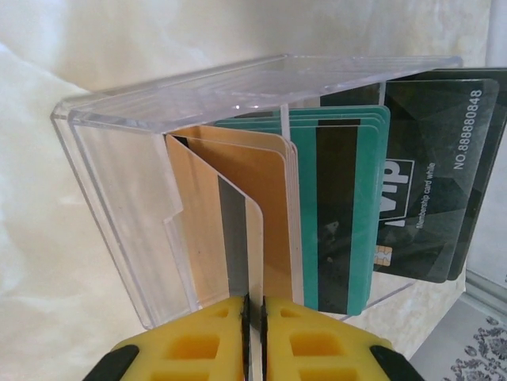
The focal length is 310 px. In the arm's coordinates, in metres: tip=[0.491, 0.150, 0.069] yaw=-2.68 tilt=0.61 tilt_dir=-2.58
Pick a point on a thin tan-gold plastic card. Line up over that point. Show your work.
Thin tan-gold plastic card: at (198, 239)
Going straight down, the gripper lands at: (222, 277)
Gap right in the image ≈ -0.004 m
Gap up in the image ≈ 0.012 m
Image right, in the arm's axes = (cos(yaw), sin(yaw)) = (cos(-2.68), sin(-2.68)) = (-0.895, -0.445)
Image up, in the arm's axes = (-sin(yaw), cos(yaw)) = (0.445, -0.895)
Move = gap right * image right + gap up * image up = -0.004 * (-0.895, -0.445) + 0.012 * (0.445, -0.895) = (0.009, -0.009) m
Target = tip + move = (0.491, 0.150) + (0.009, -0.009) = (0.500, 0.141) m
Distance to move = sqrt(0.009^2 + (-0.009)^2) = 0.013 m
Already lined up (within 0.02 m)? 0.013 < 0.02, so yes
